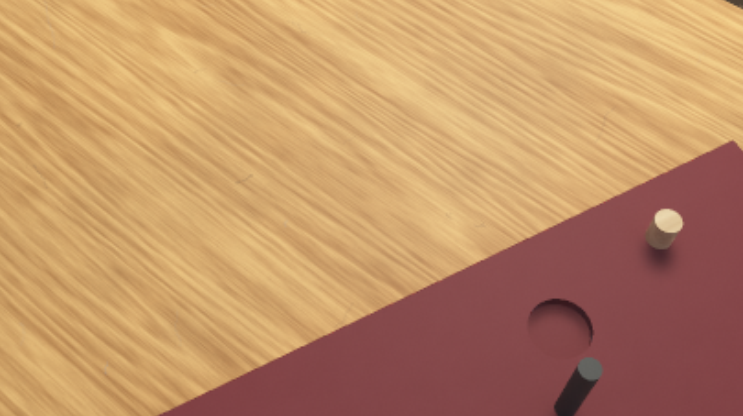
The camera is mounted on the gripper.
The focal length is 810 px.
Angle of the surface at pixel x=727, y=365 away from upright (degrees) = 90
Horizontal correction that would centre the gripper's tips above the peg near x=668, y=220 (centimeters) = 11.7
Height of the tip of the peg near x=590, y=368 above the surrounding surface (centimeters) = 2.8
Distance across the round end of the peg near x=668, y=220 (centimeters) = 0.8
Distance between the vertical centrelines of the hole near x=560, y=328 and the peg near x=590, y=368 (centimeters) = 2.2
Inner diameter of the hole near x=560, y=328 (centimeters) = 1.8
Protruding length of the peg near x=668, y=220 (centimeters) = 0.9
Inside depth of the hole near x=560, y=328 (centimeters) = 0.3
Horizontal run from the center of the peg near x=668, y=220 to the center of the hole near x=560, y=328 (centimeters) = 4.3
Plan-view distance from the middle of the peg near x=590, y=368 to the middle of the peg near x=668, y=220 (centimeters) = 6.1
